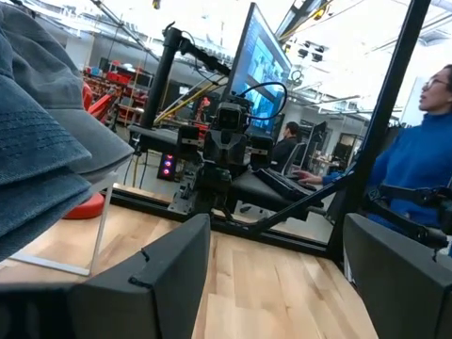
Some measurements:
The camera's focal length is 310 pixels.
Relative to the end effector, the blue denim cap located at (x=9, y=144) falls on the left.
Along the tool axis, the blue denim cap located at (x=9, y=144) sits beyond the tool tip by 8 centimetres.
